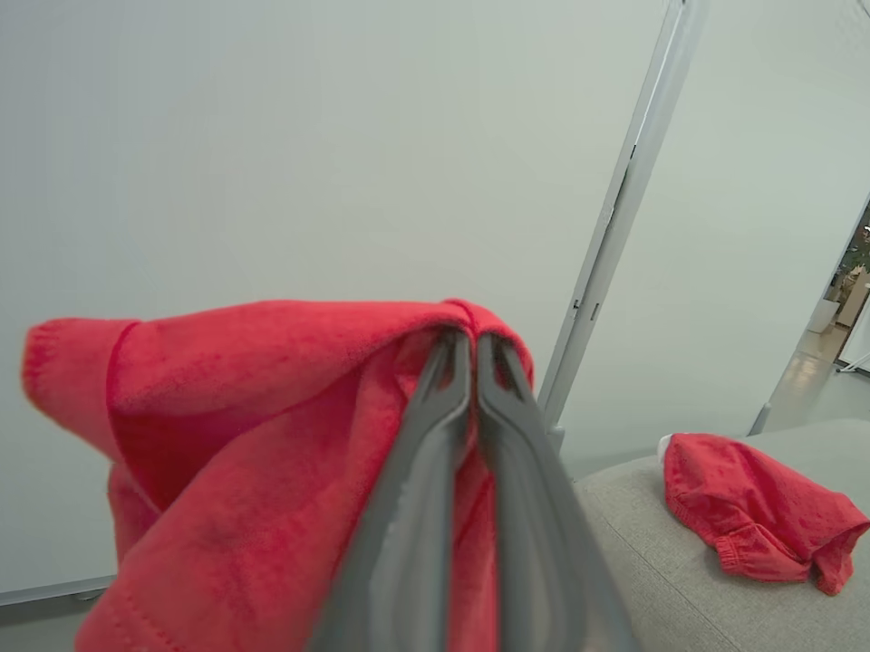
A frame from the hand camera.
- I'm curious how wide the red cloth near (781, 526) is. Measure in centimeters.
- 12.8 cm.
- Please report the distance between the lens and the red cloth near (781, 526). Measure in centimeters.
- 43.3 cm.
